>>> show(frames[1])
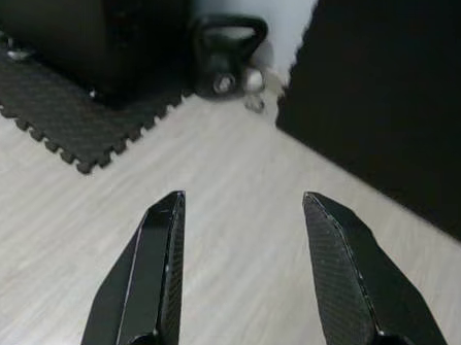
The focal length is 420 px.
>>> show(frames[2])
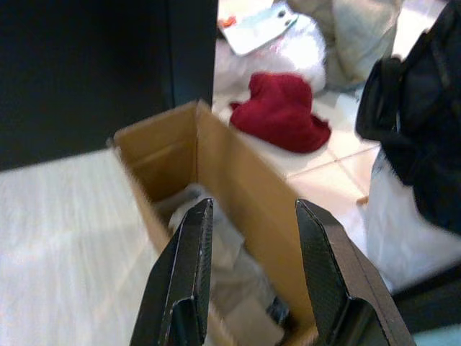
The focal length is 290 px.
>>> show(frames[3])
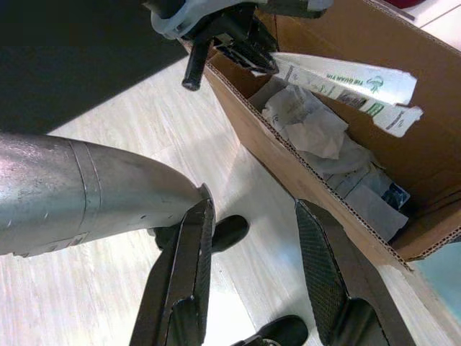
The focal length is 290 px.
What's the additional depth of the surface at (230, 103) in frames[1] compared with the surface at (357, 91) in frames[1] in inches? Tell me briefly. About 11.4 inches.
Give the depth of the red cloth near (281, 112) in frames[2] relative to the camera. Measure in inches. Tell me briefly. Depth: 39.0 inches.
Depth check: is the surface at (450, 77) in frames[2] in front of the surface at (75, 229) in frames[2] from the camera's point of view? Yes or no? yes
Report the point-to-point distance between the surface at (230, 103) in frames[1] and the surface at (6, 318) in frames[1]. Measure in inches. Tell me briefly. 28.7 inches
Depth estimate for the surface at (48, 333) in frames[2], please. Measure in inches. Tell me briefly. I'd estimate 25.4 inches.
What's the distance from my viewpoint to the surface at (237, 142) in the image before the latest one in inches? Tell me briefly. I'd say 20.3 inches.
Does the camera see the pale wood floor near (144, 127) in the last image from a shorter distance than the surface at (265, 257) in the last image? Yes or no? no
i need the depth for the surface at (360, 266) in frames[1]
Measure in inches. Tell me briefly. 3.1 inches, roughly.
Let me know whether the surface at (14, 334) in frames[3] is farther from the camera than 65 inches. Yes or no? no
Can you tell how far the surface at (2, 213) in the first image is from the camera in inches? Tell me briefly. 33.5 inches from the camera.
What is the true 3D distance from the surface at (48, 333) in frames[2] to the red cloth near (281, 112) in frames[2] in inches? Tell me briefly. ~34.1 inches
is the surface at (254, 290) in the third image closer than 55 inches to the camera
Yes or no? yes
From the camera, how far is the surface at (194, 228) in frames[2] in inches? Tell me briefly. Depth: 3.5 inches.
